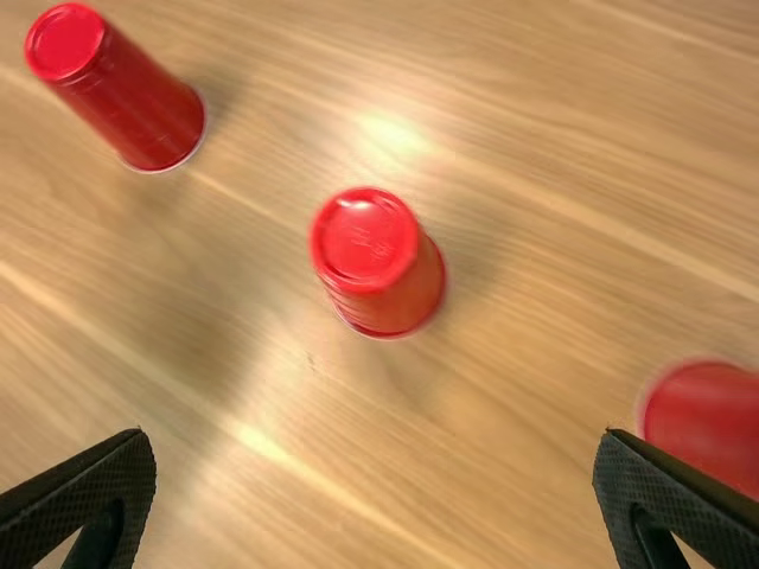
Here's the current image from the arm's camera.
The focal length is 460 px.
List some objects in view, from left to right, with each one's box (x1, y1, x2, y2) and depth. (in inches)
- red plastic cup: [25, 4, 205, 172], 14.7 in
- red plastic cup: [311, 187, 446, 339], 10.0 in
- red plastic cup: [638, 362, 759, 500], 10.4 in

